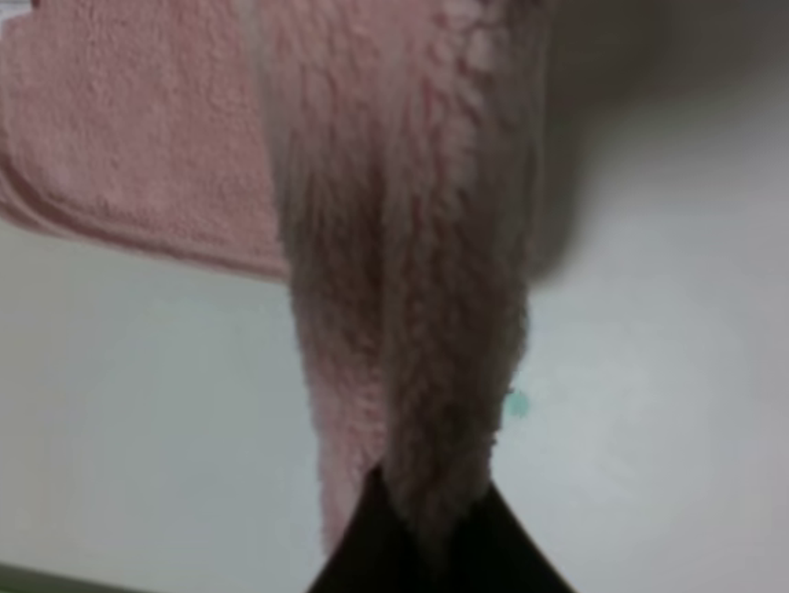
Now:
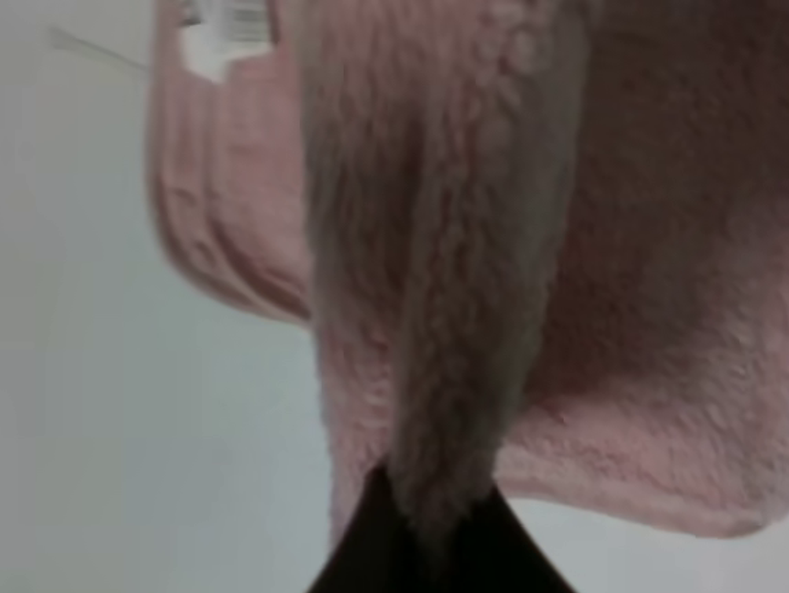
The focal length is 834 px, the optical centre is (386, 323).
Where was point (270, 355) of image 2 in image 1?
[51, 270]
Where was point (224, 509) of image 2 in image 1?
[33, 415]
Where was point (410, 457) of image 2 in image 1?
on the gripper
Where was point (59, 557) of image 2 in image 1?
out of view
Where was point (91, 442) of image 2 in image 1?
out of view
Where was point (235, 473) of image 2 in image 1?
[37, 381]
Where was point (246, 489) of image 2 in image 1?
[47, 394]
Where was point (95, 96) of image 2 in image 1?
out of view
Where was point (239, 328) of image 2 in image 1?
[24, 247]
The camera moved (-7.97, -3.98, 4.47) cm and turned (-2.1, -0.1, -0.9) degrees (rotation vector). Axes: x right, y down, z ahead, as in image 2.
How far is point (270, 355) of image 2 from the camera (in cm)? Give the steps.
In image 1: (51, 270)
Lens distortion: small
Corrected for the turn = (51, 270) rotated by (2.1, 0.1, 0.9) degrees = (53, 234)
Shift in x = 53 - 270 = -217 px
Pixels from centre = 53 - 386 = -333 px
Depth = (focal length * move right - pixels from centre * move ahead) / shift = (834 * (-7.97) - (-333) * 4.47) / (-217) = (-6646.98 - (-1488.51)) / (-217) = -5158.47 / (-217) = 23.8 cm
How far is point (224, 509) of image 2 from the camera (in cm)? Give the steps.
In image 1: (33, 415)
Lens distortion: small
Corrected for the turn = (33, 415) rotated by (2.1, 0.1, 0.9) degrees = (35, 379)
Shift in x = 35 - 224 = -189 px
Pixels from centre = 35 - 386 = -351 px
Depth = (focal length * move right - pixels from centre * move ahead) / shift = (834 * (-7.97) - (-351) * 4.47) / (-189) = (-6646.98 - (-1568.97)) / (-189) = -5078.01 / (-189) = 26.9 cm
